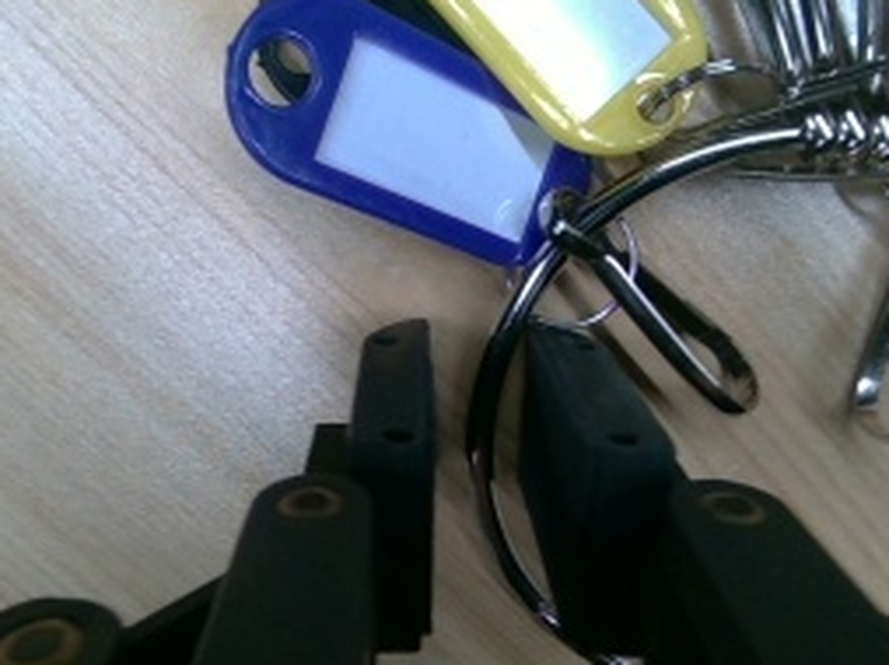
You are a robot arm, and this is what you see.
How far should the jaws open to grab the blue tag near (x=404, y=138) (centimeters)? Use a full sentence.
A grasp on the blue tag near (x=404, y=138) requires a jaw opening of about 2 cm.
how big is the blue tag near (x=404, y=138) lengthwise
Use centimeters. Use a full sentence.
The maximum extent of the blue tag near (x=404, y=138) is roughly 4 cm.
